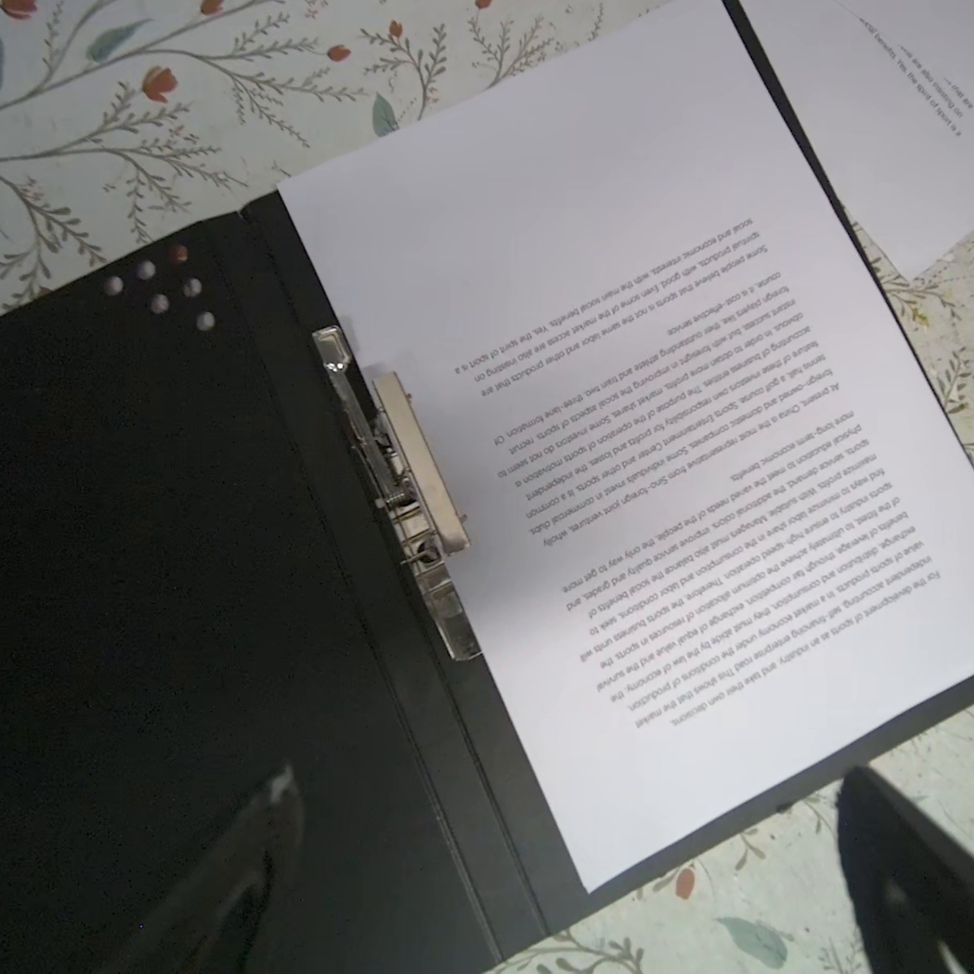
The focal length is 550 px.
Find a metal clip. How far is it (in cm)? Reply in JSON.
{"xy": [390, 441], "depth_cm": 22.5}
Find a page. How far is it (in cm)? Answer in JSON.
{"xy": [742, 570], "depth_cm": 22.5}
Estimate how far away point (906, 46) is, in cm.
25.1
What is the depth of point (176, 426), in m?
0.226
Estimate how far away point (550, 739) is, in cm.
21.7
